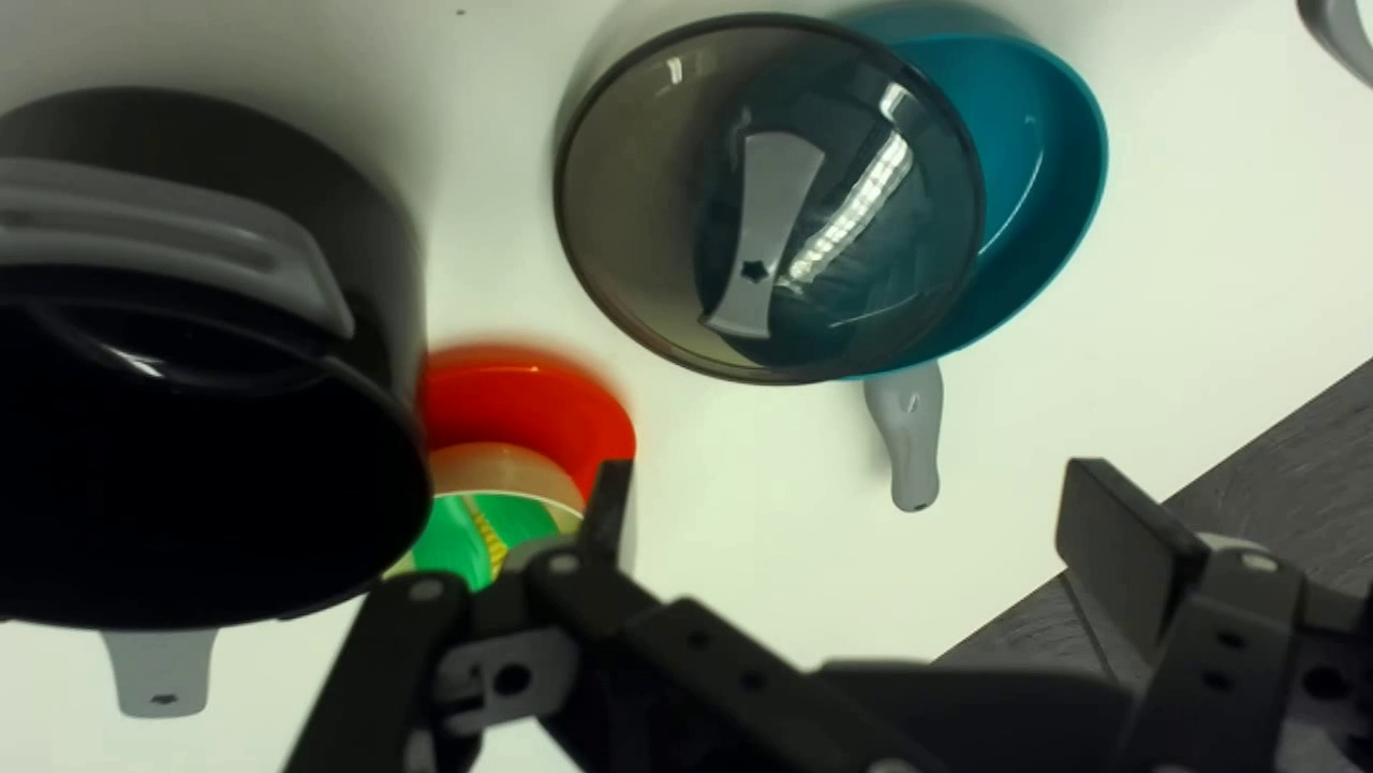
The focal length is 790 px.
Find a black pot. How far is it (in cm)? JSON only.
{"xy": [217, 479], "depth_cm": 22.4}
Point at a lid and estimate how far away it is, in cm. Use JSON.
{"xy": [769, 184], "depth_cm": 19.8}
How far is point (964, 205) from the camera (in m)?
0.205
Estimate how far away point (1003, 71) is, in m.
0.200
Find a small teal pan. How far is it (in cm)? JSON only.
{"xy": [1022, 100], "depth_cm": 20.9}
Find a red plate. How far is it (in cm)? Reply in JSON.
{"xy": [507, 393], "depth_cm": 25.8}
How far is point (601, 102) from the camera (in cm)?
18.6
